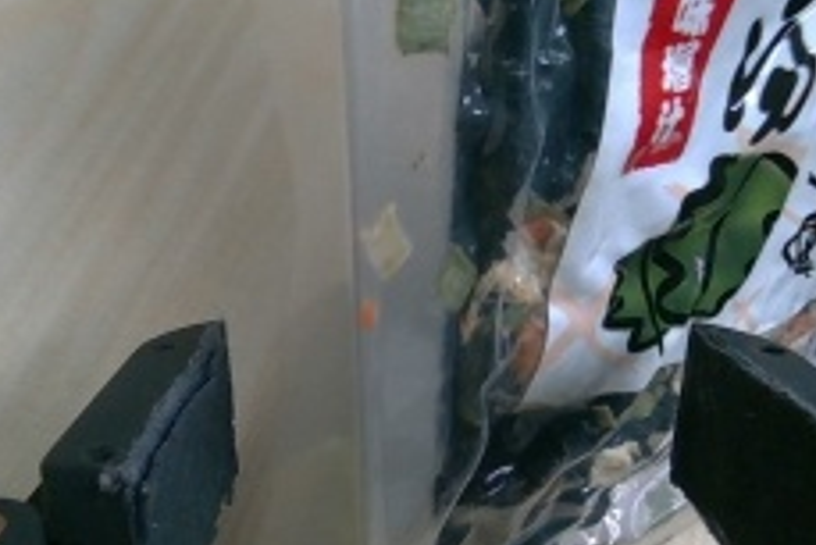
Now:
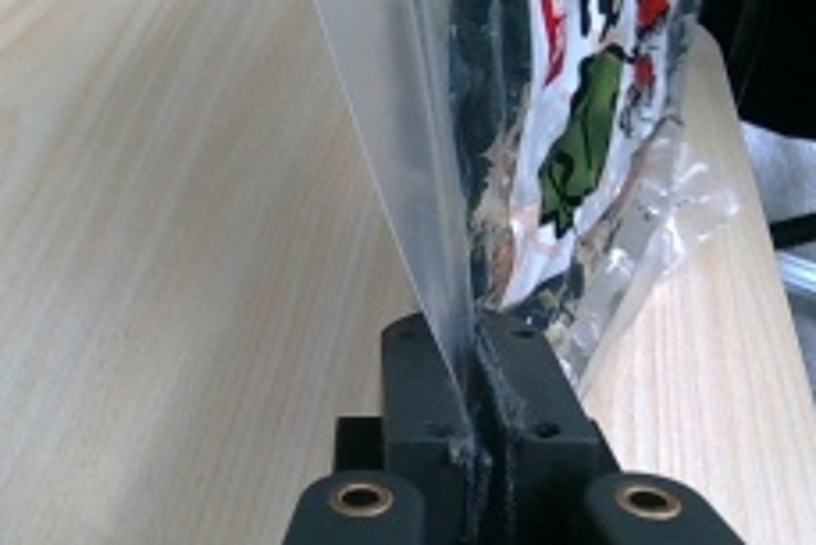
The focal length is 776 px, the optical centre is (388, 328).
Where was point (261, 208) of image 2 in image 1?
[341, 174]
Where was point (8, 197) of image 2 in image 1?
[72, 99]
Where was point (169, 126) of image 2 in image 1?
[255, 56]
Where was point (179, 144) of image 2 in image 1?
[264, 80]
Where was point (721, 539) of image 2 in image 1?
on the gripper
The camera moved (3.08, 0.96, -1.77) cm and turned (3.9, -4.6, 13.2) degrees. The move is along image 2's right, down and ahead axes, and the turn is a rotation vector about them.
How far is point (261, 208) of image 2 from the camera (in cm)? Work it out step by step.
Same point in image 1: (341, 174)
Lens distortion: small
With the camera's turn undone = (341, 174) rotated by (-3.9, 4.6, -13.2) degrees = (376, 236)
Parallax in x = 376 - 261 = 115 px
Pixels from centre = 376 - 388 = -12 px
Depth = (focal length × move right - pixels from centre × move ahead) / parallax = (776 × 3.08 - (-12) × (-1.77)) / 115 = (2390.08 - 21.24) / 115 = 2368.84 / 115 = 20.6 cm
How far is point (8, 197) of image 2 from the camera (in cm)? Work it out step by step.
Same point in image 1: (72, 99)
Lens distortion: small
With the camera's turn undone = (72, 99) rotated by (-3.9, 4.6, -13.2) degrees = (110, 228)
Parallax in x = 110 - 8 = 102 px
Pixels from centre = 110 - 388 = -278 px
Depth = (focal length × move right - pixels from centre × move ahead) / parallax = (776 × 3.08 - (-278) × (-1.77)) / 102 = (2390.08 - 492.06) / 102 = 1898.02 / 102 = 18.6 cm
